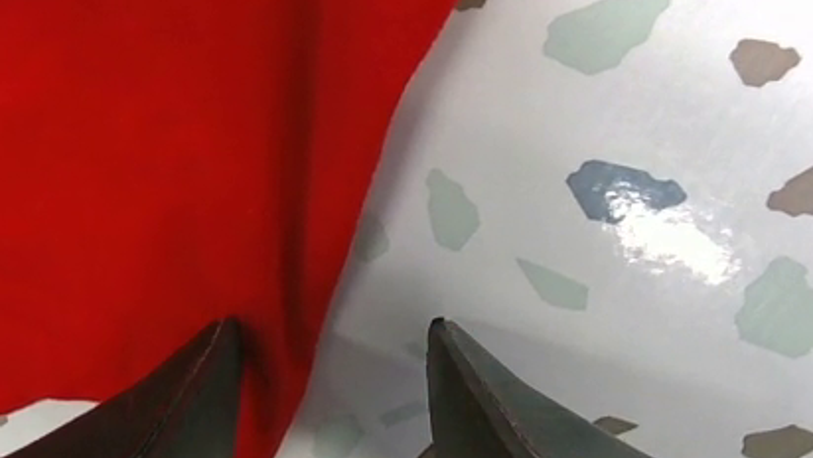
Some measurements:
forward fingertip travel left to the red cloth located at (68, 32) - 4 centimetres.
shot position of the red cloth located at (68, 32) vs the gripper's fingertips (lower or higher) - Higher.
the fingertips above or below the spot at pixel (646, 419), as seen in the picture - Above.
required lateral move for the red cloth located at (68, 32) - Left.
